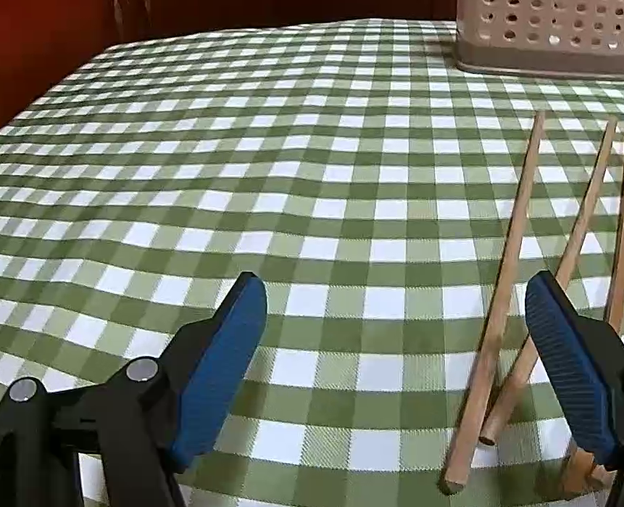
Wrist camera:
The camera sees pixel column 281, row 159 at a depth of 10 inches.
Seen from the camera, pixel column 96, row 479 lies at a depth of 5 inches.
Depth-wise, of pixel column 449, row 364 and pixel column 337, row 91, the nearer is pixel column 449, row 364.
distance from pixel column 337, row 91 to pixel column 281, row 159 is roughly 4 inches
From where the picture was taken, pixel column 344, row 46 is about 15 inches away.
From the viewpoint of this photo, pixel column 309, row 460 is 5 inches away.
